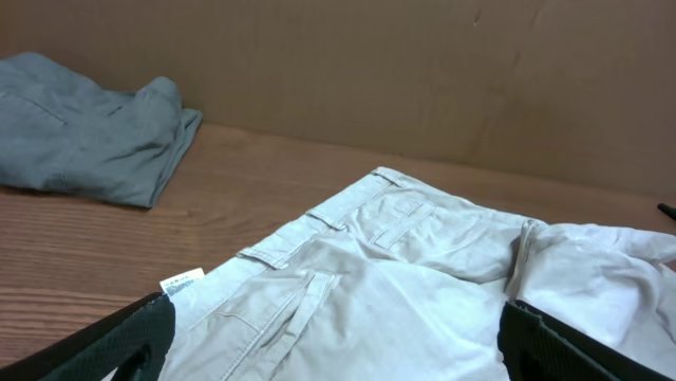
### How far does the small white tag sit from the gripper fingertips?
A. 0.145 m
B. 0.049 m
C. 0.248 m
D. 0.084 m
C.

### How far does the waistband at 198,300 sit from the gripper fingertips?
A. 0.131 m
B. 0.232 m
B.

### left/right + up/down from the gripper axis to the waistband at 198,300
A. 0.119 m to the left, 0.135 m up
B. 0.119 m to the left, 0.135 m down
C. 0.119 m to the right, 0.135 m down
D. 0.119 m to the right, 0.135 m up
B.

